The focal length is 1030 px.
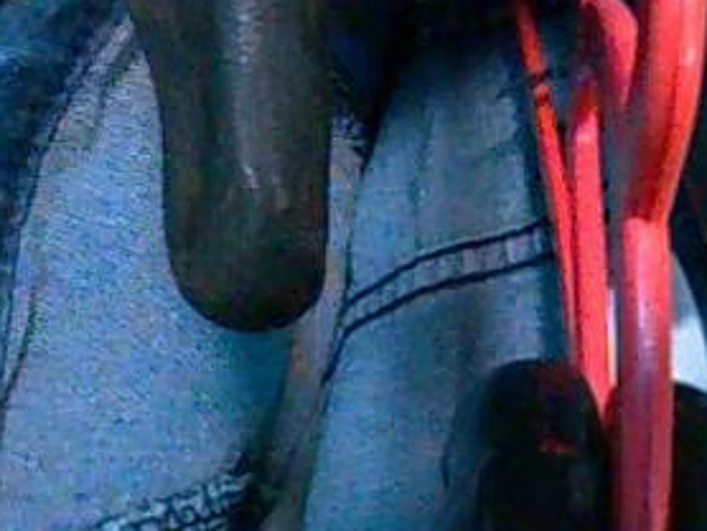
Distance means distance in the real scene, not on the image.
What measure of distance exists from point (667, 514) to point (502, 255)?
8.7cm

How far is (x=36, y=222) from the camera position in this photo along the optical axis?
187 millimetres

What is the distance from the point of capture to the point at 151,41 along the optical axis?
0.09 metres

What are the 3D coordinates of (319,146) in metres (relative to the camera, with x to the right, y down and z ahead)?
(-0.003, -0.010, 0.089)

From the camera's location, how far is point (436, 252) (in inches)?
6.54

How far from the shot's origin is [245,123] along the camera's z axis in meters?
0.09

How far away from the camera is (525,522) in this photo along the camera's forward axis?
0.07 m

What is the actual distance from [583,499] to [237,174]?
0.04m

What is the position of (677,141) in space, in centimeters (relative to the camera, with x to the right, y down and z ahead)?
(2.3, -0.9, 7.2)

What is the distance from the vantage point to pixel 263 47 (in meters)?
0.09

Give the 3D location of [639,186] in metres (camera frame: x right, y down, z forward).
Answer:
(0.021, -0.006, 0.074)

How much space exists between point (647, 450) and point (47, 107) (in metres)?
0.14

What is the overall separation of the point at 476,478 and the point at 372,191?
115mm

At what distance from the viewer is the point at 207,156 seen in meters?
0.09

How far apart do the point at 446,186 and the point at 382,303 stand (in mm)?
24

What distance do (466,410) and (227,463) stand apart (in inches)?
4.26

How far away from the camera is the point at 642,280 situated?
7.3 cm

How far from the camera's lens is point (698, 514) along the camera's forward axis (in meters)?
0.07
